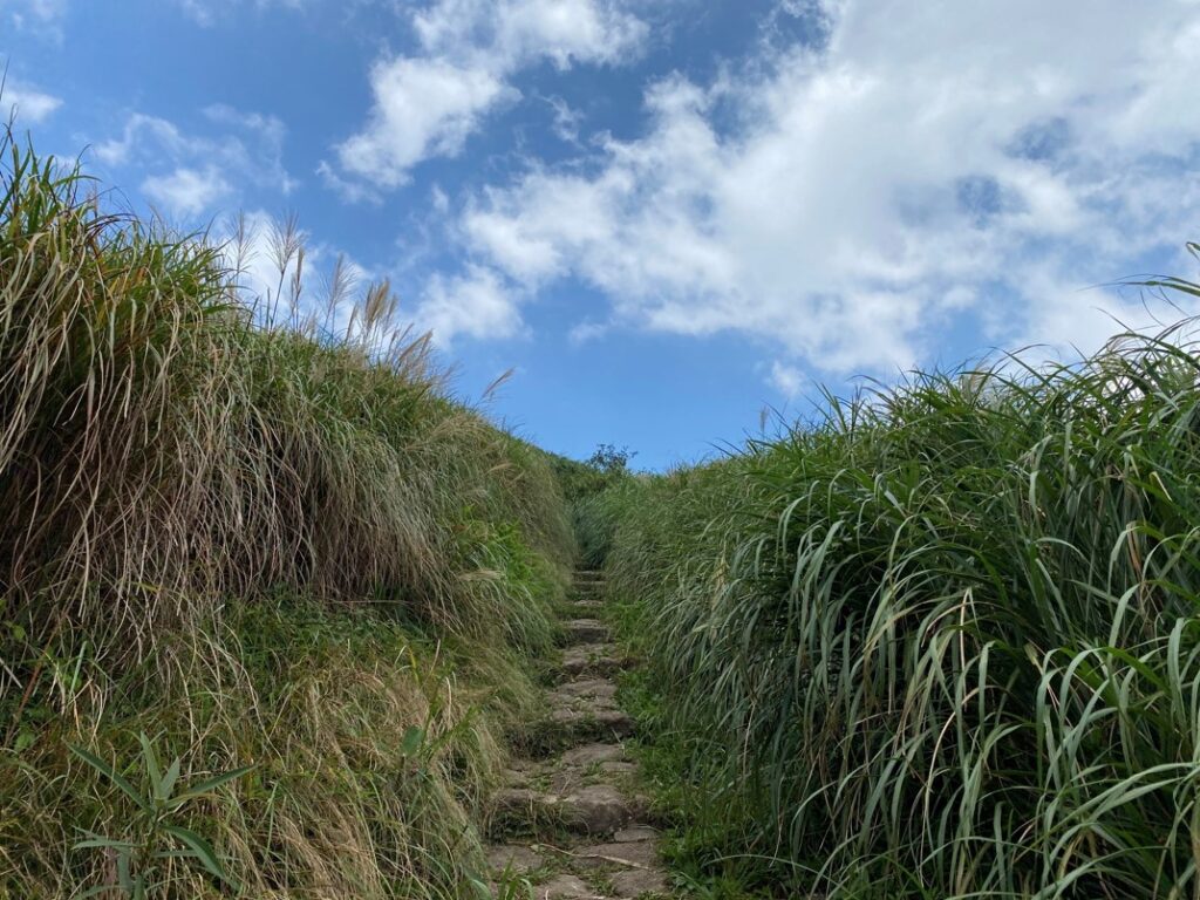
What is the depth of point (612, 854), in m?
2.90
